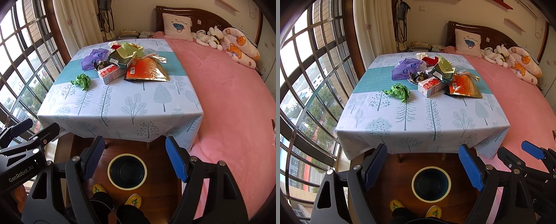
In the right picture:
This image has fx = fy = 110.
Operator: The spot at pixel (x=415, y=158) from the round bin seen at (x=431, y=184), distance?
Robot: 10.7 inches
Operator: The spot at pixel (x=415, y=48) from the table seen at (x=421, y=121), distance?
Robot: 47.4 inches
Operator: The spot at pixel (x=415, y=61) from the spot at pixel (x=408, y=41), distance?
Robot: 44.0 inches
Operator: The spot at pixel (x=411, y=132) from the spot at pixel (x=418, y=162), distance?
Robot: 24.4 inches
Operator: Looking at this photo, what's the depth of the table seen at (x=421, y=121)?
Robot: 14.5 inches
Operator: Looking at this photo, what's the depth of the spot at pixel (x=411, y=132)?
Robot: 13.6 inches
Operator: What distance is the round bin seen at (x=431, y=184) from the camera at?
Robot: 30.3 inches
